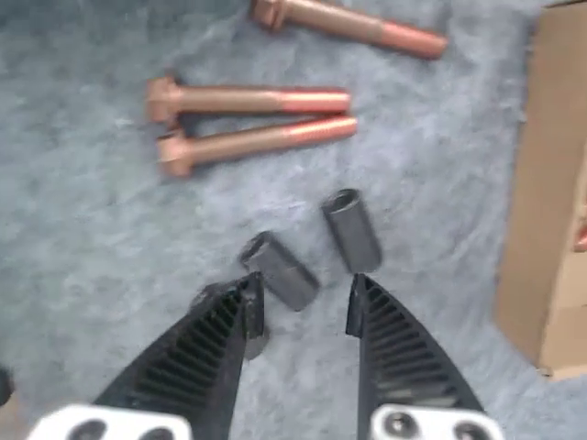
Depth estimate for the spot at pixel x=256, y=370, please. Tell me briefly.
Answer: The spot at pixel x=256, y=370 sits 19.8 centimetres from the camera.
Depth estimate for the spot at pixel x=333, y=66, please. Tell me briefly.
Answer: The spot at pixel x=333, y=66 sits 16.6 centimetres from the camera.
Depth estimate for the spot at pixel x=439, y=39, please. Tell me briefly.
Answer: The spot at pixel x=439, y=39 sits 16.5 centimetres from the camera.
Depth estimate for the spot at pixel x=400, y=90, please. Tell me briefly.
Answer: The spot at pixel x=400, y=90 sits 17.4 centimetres from the camera.
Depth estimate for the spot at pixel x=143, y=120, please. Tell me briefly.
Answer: The spot at pixel x=143, y=120 sits 15.7 centimetres from the camera.
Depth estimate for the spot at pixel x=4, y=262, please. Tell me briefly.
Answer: The spot at pixel x=4, y=262 sits 16.1 centimetres from the camera.
